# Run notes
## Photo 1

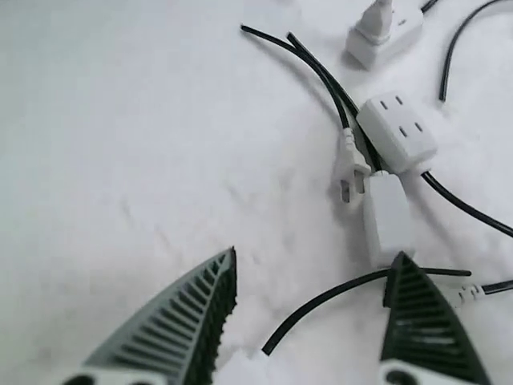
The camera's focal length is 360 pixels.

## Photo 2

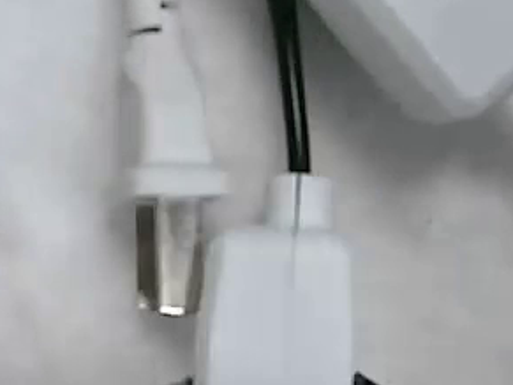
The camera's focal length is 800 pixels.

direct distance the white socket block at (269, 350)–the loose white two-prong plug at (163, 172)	1 in
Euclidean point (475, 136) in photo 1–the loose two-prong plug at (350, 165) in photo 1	3 in
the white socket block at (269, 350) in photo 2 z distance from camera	4 in
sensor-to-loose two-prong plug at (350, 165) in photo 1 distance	8 in
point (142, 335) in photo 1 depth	3 in
